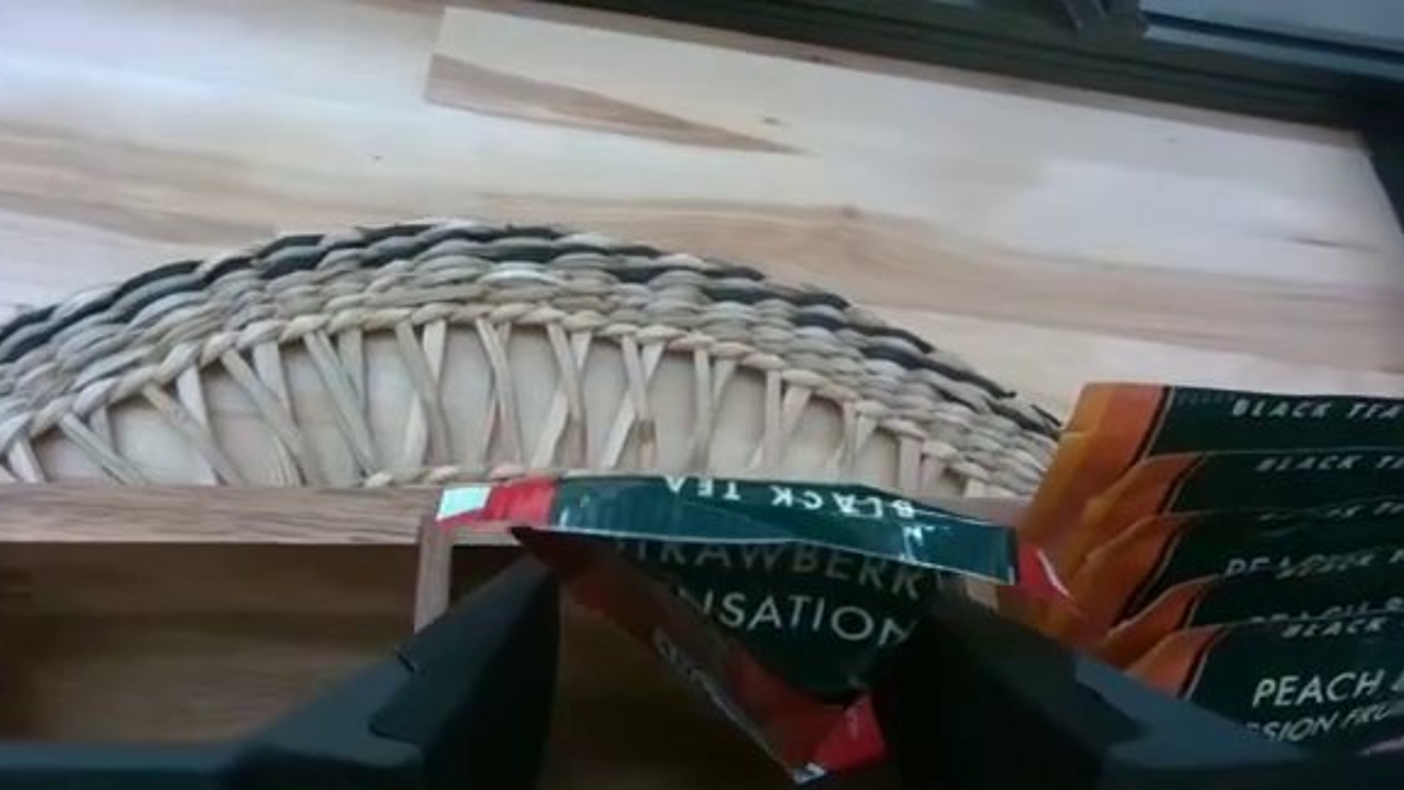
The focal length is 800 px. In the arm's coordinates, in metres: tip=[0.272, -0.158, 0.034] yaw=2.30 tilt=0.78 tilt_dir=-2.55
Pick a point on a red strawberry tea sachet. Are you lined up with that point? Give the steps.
Red strawberry tea sachet: at (751, 598)
Where the gripper would land if lowered straight down: (709, 578)
Error right in the picture: about -0.002 m
Error up in the picture: about -0.009 m
Picture right, in the arm's axes = (cos(yaw), sin(yaw)) = (cos(2.30), sin(2.30)) = (-0.666, 0.746)
Picture up, in the arm's axes = (-sin(yaw), cos(yaw)) = (-0.746, -0.666)
Move = error right * picture right + error up * picture up = -0.002 * (-0.666, 0.746) + (-0.009) * (-0.746, -0.666) = (0.008, 0.005) m
New position = tip + move = (0.272, -0.158) + (0.008, 0.005) = (0.280, -0.153) m
Distance to move = sqrt(0.008^2 + 0.005^2) = 0.009 m
Lined up (within 0.02 m)? 0.009 < 0.02, so yes
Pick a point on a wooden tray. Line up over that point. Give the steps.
Wooden tray: at (118, 598)
Where the gripper would land if lowered straight down: (709, 578)
Error right in the picture: about -0.087 m
Error up in the picture: about 0.000 m
Picture right, in the arm's axes = (cos(yaw), sin(yaw)) = (cos(2.30), sin(2.30)) = (-0.666, 0.746)
Picture up, in the arm's axes = (-sin(yaw), cos(yaw)) = (-0.746, -0.666)
Move = error right * picture right + error up * picture up = -0.087 * (-0.666, 0.746) + 0.000 * (-0.746, -0.666) = (0.058, -0.065) m
New position = tip + move = (0.272, -0.158) + (0.058, -0.065) = (0.330, -0.223) m
Distance to move = sqrt(0.058^2 + (-0.065)^2) = 0.087 m
Lined up to begin with (within 0.02 m)? 0.087 >= 0.02, so no
